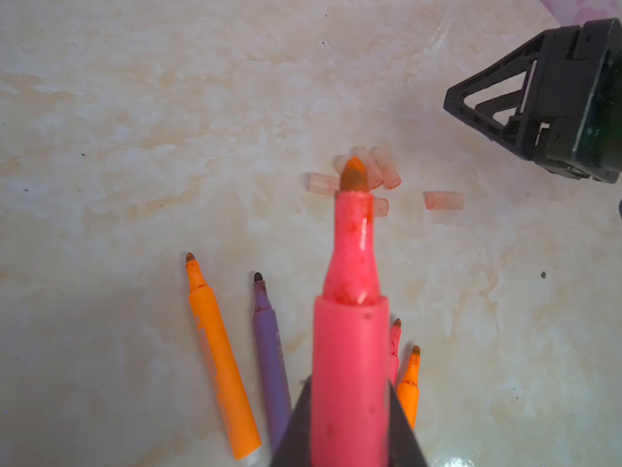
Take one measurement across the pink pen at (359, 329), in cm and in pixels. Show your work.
Actual span ≈ 1.5 cm
Edge pixels: (314, 328), (388, 330)
Span in the image = √((388 - 314)² + (330 - 328)²) = 74 px
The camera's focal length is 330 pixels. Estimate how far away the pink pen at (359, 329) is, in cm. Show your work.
Distance from the camera = focal length × actual span / span in the image = 330 × 1.5 / 74 = 6.7 cm
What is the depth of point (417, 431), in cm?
22.3
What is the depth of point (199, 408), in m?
0.19
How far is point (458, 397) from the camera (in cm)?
24.1
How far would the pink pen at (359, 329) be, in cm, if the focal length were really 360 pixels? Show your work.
Distance from the camera = focal length × actual span / span in the image = 360 × 1.5 / 74 = 7.3 cm
